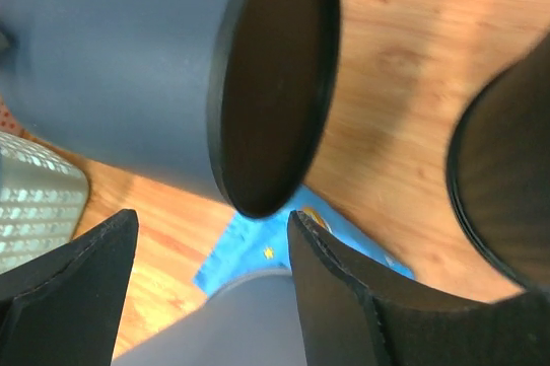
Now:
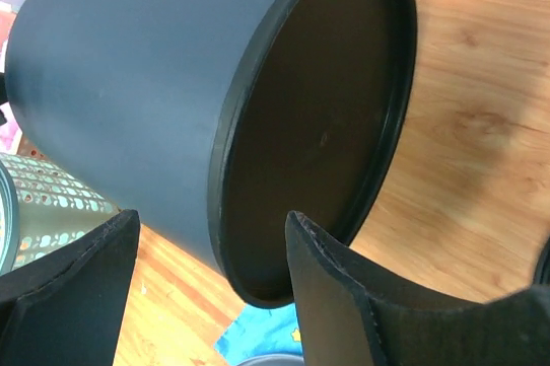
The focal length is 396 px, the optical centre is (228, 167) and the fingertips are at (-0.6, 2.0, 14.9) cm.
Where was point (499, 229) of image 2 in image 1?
[419, 134]
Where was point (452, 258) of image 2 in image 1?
[386, 161]
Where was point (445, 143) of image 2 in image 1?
[374, 75]
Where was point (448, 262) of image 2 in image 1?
[383, 165]
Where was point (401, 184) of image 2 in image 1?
[342, 112]
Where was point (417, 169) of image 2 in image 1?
[354, 98]
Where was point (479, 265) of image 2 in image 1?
[407, 163]
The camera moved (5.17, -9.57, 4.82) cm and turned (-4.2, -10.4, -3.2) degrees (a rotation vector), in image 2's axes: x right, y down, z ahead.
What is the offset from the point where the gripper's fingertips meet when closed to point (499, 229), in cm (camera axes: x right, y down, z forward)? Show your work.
Same point in image 1: (419, 134)
Lens distortion: small
Without the rotation = (419, 134) rotated by (4.2, 10.4, 3.2) degrees = (522, 113)
Shift in y = 113 − 229 = -116 px
Pixels from centre = 113 − 167 = -54 px
Depth = (focal length × move down − pixels from centre × move ahead) ÷ shift = (396 × (-9.57) − (-54) × 4.82) ÷ (-116) = (-3789.72 − (-260.28)) ÷ (-116) = -3529.44 ÷ (-116) = 30.4 cm
Right of the camera ≈ 21.1 cm
Down from the camera ≈ 4.8 cm
From the fingertips = (right, down, depth) − fingertips = (21.1, 4.8, 30.4) − (-0.6, 2.0, 14.9) = (21.7, 2.8, 15.5) cm
Between the fingers? no
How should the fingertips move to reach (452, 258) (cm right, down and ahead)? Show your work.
Same point in image 1: (386, 161)
Lens distortion: small
Without the rotation = (386, 161) rotated by (4.2, 10.4, 3.2) degrees = (479, 142)
Shift in y = 142 − 258 = -116 px
Pixels from centre = 142 − 167 = -25 px
Depth = (focal length × move down − pixels from centre × move ahead) ÷ shift = (396 × (-9.57) − (-25) × 4.82) ÷ (-116) = (-3789.72 − (-120.5)) ÷ (-116) = -3669.22 ÷ (-116) = 31.6 cm
Right of the camera = (x − centre x) × depth ÷ focal length = (452 − 228) × 31.6 ÷ 396 = 17.9 cm
Down from the camera = (y − centre y) × depth ÷ focal length = (258 − 167) × 31.6 ÷ 396 = 7.3 cm
From the fingertips = (right, down, depth) − fingertips = (17.9, 7.3, 31.6) − (-0.6, 2.0, 14.9) = (18.5, 5.3, 16.7) cm
Between the fingers? no
